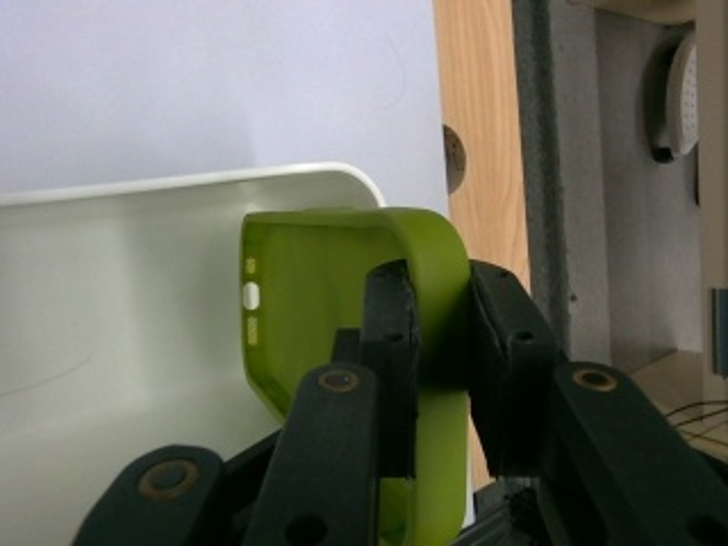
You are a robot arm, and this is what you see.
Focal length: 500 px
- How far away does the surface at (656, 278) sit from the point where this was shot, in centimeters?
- 166.0 cm
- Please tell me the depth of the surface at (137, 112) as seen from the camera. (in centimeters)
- 21.9 cm
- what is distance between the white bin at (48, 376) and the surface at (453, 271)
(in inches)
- 7.4 in
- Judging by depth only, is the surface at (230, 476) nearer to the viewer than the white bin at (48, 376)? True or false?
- true
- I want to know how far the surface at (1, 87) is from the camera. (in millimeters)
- 194 mm
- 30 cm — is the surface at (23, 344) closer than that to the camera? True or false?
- true
